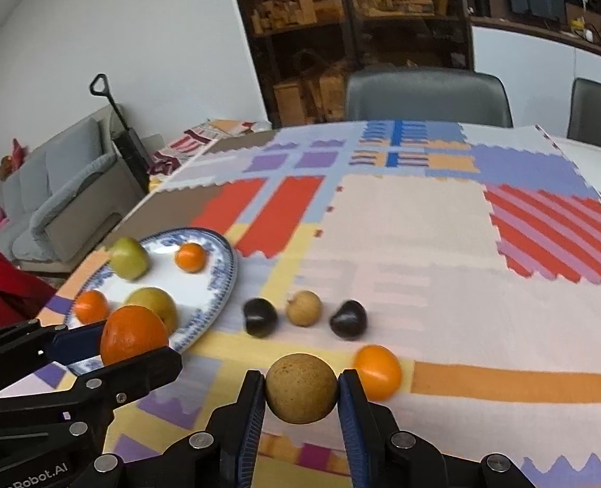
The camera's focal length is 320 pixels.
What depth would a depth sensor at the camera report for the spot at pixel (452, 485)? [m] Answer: 0.054
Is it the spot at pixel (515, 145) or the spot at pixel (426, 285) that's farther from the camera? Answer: spot at pixel (515, 145)
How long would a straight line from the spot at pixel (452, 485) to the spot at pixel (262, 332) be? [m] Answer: 0.196
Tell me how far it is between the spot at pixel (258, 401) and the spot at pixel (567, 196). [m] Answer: 0.457
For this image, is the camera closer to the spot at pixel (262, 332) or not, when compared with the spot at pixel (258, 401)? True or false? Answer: False
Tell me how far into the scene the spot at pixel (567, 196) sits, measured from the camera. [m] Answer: 0.326
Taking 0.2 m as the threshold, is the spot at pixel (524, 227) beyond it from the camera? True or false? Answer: True
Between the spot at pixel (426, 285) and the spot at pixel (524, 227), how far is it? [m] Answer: 0.152
